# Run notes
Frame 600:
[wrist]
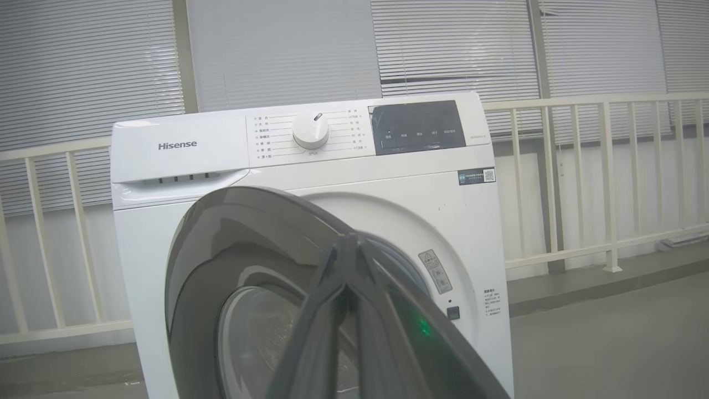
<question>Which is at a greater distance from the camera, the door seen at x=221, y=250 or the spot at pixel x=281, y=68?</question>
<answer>The spot at pixel x=281, y=68.</answer>
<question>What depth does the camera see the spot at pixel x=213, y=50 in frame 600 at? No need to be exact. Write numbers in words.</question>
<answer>One thousand eighty-one millimetres.</answer>
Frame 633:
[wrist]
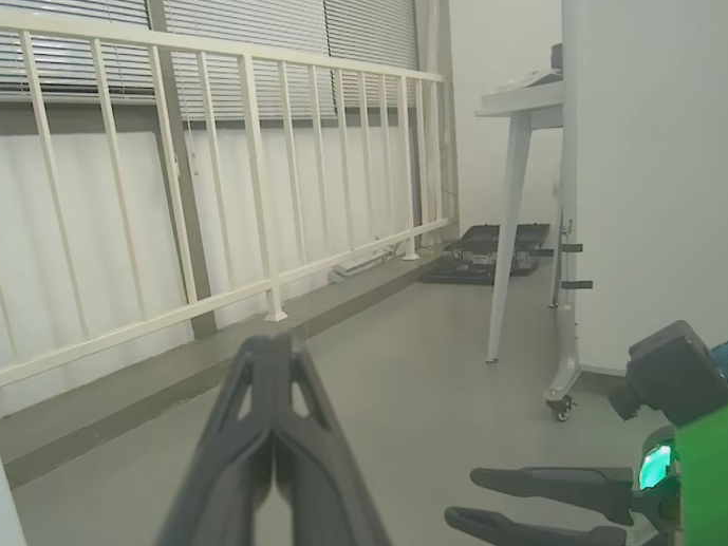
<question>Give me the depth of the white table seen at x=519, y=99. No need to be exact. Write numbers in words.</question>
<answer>One thousand one hundred ninety-two millimetres.</answer>
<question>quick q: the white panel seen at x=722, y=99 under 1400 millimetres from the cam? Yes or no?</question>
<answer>Yes.</answer>
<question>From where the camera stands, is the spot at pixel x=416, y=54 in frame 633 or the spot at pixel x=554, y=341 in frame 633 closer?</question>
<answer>The spot at pixel x=554, y=341 in frame 633.</answer>
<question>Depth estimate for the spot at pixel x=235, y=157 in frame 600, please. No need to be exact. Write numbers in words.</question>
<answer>Three hundred ninety-seven millimetres.</answer>
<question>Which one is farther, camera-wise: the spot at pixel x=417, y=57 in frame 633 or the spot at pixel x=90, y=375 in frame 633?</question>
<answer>The spot at pixel x=417, y=57 in frame 633.</answer>
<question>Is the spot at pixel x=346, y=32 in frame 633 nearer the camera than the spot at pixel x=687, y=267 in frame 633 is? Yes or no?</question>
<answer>No.</answer>
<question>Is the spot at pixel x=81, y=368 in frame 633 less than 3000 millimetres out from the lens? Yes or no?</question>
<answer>Yes.</answer>
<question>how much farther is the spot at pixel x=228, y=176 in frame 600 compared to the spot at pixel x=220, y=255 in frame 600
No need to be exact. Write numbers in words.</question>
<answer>One hundred sixty millimetres.</answer>
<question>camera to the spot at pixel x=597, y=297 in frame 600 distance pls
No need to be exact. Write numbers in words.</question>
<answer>One thousand three hundred fourteen millimetres.</answer>
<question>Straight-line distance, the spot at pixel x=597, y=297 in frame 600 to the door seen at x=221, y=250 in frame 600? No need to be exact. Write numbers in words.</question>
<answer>One thousand seven hundred seventy-six millimetres.</answer>
